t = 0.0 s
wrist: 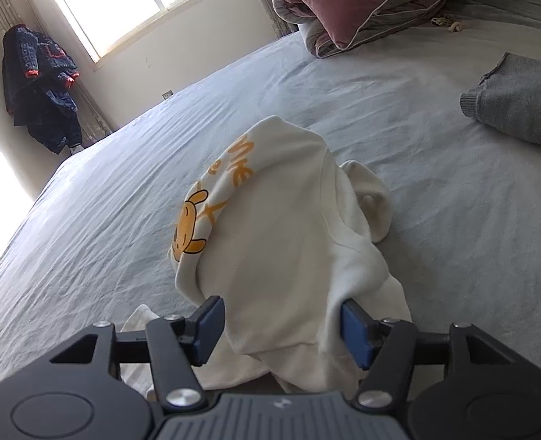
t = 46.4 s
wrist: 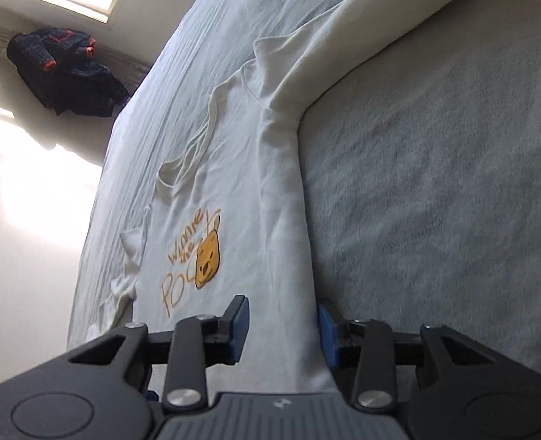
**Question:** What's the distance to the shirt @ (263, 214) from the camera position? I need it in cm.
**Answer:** 19.8 cm

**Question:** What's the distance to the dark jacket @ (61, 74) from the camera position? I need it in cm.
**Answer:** 189.4 cm

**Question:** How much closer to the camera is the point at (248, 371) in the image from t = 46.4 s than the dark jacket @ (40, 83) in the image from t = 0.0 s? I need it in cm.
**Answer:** 164.6 cm

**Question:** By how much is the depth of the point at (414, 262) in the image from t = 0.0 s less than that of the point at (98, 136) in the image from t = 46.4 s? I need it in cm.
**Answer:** 202.5 cm

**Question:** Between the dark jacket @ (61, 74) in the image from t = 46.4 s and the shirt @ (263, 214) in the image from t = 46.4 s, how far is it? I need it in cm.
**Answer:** 254.6 cm

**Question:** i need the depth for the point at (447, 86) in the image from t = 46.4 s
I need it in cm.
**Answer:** 13.0 cm

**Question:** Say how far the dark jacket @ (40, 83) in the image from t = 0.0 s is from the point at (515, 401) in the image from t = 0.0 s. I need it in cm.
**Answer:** 271.6 cm

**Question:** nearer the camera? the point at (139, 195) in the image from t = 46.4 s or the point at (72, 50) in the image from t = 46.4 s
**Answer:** the point at (139, 195) in the image from t = 46.4 s

